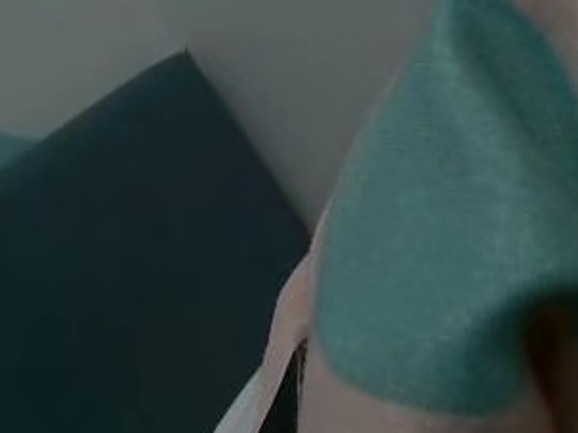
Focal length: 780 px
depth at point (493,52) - 0.062 metres.
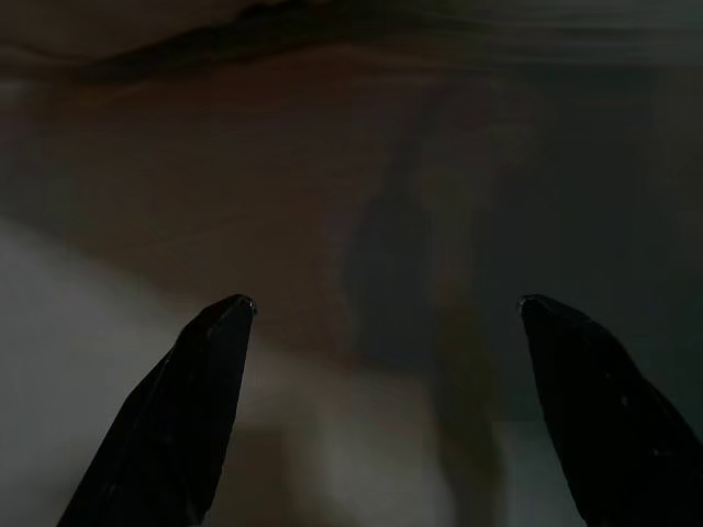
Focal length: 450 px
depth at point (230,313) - 0.096 metres.
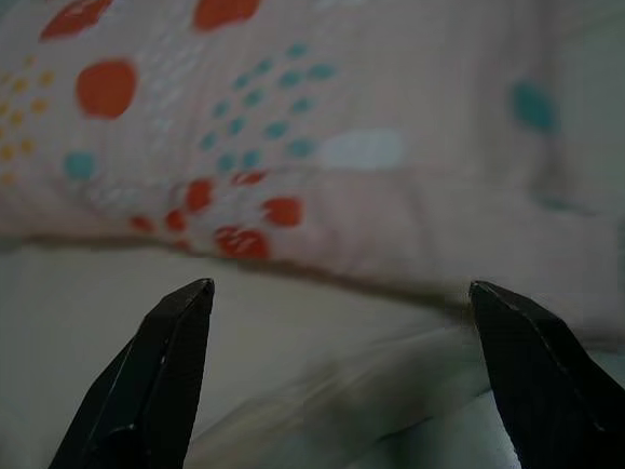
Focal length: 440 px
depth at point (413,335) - 0.307 metres.
